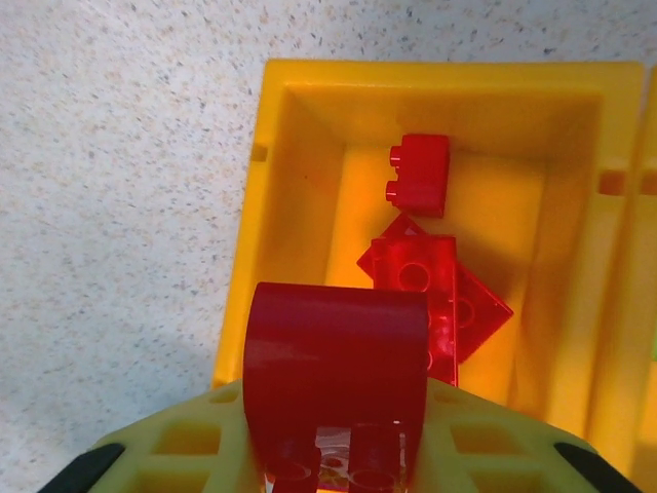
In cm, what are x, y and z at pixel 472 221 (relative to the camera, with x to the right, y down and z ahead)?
(6.8, -1.4, 19.2)

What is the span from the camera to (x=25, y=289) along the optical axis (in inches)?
11.64

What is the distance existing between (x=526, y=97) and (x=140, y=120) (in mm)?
239

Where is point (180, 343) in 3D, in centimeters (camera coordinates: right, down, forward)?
(-9.3, 5.8, 24.9)

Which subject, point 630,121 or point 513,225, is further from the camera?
point 513,225

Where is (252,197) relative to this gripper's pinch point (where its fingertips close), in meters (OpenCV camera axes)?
(-0.030, -0.054, 0.053)

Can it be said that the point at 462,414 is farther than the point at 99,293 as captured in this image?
No

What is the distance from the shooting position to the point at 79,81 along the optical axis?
28.7 centimetres

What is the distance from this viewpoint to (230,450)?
0.061 meters

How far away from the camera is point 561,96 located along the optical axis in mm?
121

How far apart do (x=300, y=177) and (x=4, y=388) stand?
11.68 inches

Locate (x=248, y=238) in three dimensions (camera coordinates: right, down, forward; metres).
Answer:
(-0.029, -0.004, 0.146)

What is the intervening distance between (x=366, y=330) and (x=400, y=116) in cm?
11.2

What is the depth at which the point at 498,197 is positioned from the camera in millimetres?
189

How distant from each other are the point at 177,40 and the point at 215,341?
0.195 m

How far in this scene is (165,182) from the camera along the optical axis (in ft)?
0.845

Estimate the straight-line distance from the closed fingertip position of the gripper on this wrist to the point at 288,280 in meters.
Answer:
0.085

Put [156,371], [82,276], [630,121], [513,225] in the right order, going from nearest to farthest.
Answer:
[630,121] → [513,225] → [156,371] → [82,276]

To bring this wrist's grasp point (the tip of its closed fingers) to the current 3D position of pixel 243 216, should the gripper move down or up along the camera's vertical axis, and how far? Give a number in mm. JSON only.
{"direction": "up", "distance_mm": 47}

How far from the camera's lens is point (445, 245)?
5.94 inches

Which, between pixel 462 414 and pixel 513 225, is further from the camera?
pixel 513 225

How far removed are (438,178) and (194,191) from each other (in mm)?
154

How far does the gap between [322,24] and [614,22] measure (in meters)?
0.143

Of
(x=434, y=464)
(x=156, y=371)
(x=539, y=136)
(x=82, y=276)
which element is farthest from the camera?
(x=82, y=276)

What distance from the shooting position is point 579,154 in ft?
0.435

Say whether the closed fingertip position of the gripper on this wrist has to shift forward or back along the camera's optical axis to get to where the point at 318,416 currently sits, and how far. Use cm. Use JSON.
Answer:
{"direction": "back", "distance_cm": 2.3}

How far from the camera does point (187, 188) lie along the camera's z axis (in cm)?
25.2
